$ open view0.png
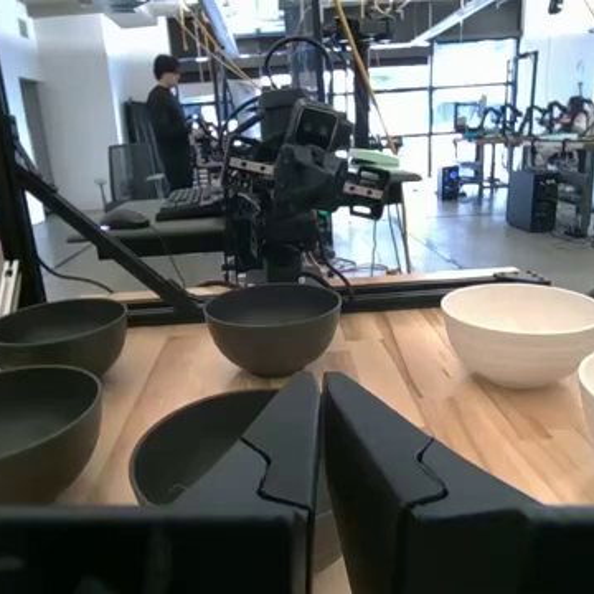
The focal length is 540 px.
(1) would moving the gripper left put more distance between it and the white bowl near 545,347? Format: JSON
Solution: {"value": true}
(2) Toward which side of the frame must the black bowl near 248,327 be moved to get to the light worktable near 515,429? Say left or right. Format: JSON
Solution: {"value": "right"}
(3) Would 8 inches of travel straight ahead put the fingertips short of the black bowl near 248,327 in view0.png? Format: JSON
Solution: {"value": true}
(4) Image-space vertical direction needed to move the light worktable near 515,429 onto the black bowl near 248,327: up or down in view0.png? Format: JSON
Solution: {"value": "up"}
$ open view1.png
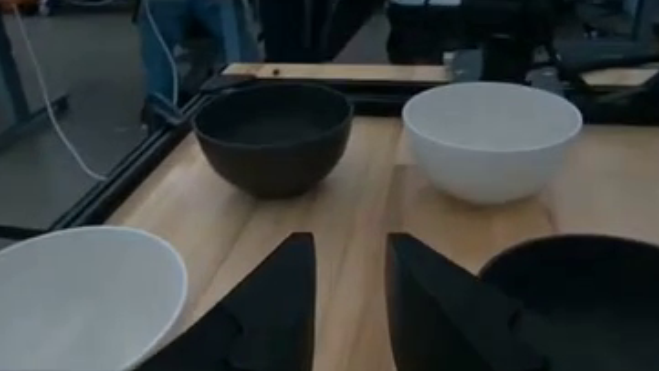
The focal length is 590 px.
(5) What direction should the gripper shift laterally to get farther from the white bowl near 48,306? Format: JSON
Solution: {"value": "right"}
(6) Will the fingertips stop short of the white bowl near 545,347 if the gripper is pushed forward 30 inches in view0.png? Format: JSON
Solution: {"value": false}
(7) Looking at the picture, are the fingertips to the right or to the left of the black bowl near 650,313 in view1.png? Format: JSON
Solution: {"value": "left"}
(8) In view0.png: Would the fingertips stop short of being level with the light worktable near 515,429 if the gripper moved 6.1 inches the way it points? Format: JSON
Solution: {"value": true}
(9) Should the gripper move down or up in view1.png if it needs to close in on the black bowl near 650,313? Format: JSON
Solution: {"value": "down"}
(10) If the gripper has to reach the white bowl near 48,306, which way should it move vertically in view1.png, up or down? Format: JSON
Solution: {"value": "down"}
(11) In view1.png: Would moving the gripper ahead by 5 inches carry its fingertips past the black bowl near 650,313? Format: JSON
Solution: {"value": false}
